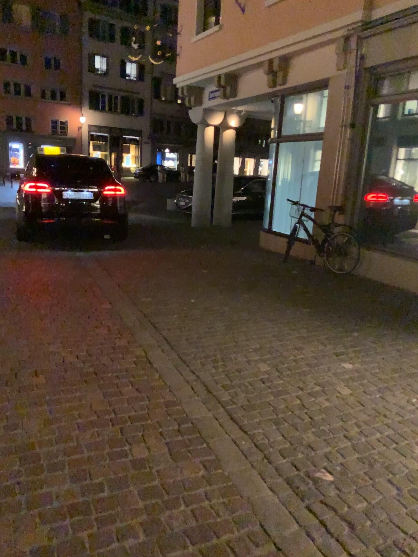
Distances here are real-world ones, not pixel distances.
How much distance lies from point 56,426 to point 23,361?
0.97 m

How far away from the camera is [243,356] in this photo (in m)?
3.67

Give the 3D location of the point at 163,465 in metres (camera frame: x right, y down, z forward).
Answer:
(-0.22, 0.95, 2.27)

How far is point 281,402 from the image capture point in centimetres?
295

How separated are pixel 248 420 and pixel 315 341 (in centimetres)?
148

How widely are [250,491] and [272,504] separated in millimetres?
118

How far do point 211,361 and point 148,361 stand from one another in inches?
19.1

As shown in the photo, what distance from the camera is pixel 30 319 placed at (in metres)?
4.22

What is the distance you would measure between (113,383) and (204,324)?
1.47 meters

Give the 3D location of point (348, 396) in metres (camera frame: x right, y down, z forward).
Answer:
(0.93, 0.82, 3.05)

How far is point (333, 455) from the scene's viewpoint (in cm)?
242

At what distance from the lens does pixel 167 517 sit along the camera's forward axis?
1936 mm

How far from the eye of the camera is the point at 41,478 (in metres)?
2.11

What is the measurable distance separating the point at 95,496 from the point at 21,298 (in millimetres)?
3287

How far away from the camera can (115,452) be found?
7.66 ft

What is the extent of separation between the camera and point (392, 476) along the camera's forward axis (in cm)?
225

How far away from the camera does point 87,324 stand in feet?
13.9

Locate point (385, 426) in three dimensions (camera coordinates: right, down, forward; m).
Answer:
(1.04, 0.90, 2.69)
